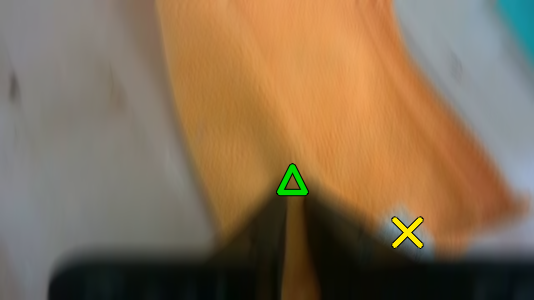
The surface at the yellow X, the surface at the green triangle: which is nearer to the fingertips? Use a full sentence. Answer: Measured against the surface at the yellow X and the surface at the green triangle, the gripper tips sit closer to the surface at the green triangle.
